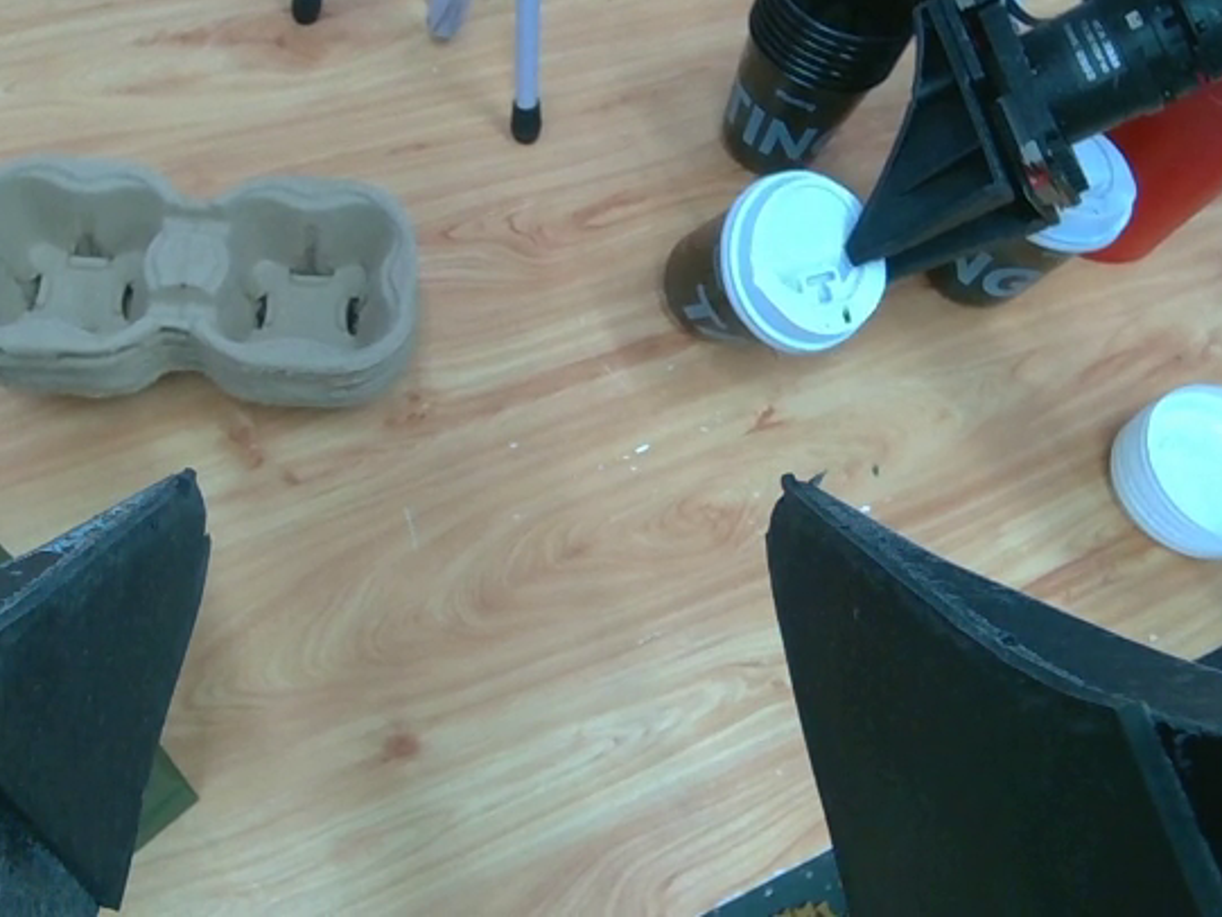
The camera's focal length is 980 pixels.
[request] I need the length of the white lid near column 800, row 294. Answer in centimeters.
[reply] 9.0
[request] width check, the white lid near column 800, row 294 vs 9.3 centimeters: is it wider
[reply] no
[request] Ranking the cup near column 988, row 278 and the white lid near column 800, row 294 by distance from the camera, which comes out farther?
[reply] cup
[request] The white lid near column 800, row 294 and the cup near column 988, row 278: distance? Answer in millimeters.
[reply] 170
